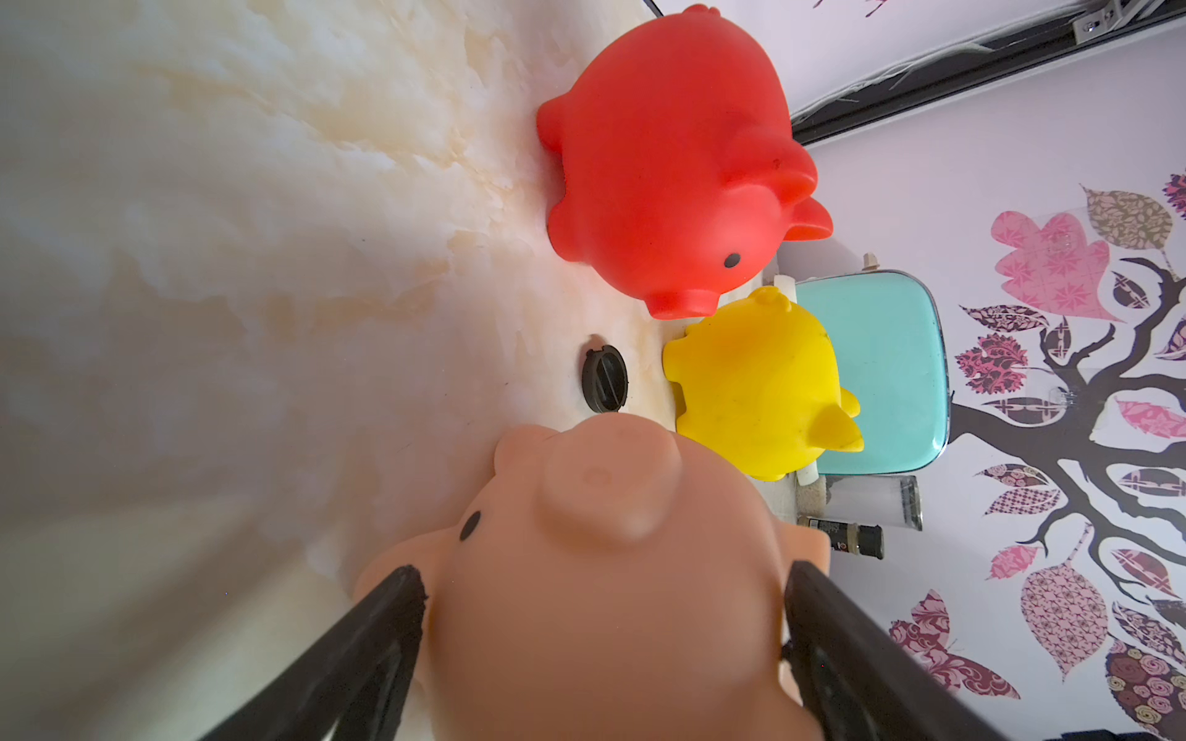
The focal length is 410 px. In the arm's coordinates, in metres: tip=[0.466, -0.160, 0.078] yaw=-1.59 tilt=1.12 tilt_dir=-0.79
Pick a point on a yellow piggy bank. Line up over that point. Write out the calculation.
Yellow piggy bank: pixel (772, 410)
Going straight down, the gripper lands at: (597, 589)
Error right in the picture ≈ 0.183 m
Error up in the picture ≈ 0.054 m
Picture right, in the arm's axes = (cos(yaw), sin(yaw)) = (cos(-1.59), sin(-1.59)) = (-0.019, -1.000)
Picture up, in the arm's axes = (-sin(yaw), cos(yaw)) = (1.000, -0.019)
Move = error right × picture right + error up × picture up = 0.183 × (-0.019, -1.000) + 0.054 × (1.000, -0.019) = (0.051, -0.184) m
Goal = tip + move = (0.466, -0.160) + (0.051, -0.184) = (0.517, -0.344) m
Length of the move = √(0.051² + (-0.184)²) = 0.191 m
Already lined up (within 0.02 m)? 0.191 ≥ 0.02, so no
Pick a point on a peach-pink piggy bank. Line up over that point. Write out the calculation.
Peach-pink piggy bank: pixel (607, 572)
Going straight down, the gripper lands at: (597, 589)
Error right in the picture ≈ -0.012 m (measured in the arm's xy plane; from this camera angle, the point appears right of the landing spot)
Error up in the picture ≈ 0.007 m
Picture right, in the arm's axes = (cos(yaw), sin(yaw)) = (cos(-1.59), sin(-1.59)) = (-0.019, -1.000)
Picture up, in the arm's axes = (-sin(yaw), cos(yaw)) = (1.000, -0.019)
Move = error right × picture right + error up × picture up = -0.012 × (-0.019, -1.000) + 0.007 × (1.000, -0.019) = (0.007, 0.012) m
Goal = tip + move = (0.466, -0.160) + (0.007, 0.012) = (0.473, -0.148) m
Length of the move = √(0.007² + 0.012²) = 0.014 m
Already lined up (within 0.02 m)? 0.014 < 0.02, so yes
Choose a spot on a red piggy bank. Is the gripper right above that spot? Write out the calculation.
Red piggy bank: pixel (689, 173)
Going straight down, the gripper lands at: (597, 589)
Error right in the picture ≈ 0.045 m
Error up in the picture ≈ 0.123 m
Picture right, in the arm's axes = (cos(yaw), sin(yaw)) = (cos(-1.59), sin(-1.59)) = (-0.019, -1.000)
Picture up, in the arm's axes = (-sin(yaw), cos(yaw)) = (1.000, -0.019)
Move = error right × picture right + error up × picture up = 0.045 × (-0.019, -1.000) + 0.123 × (1.000, -0.019) = (0.122, -0.047) m
Goal = tip + move = (0.466, -0.160) + (0.122, -0.047) = (0.588, -0.207) m
Length of the move = √(0.122² + (-0.047)²) = 0.131 m
Lined up (within 0.02 m)? 0.131 ≥ 0.02, so no
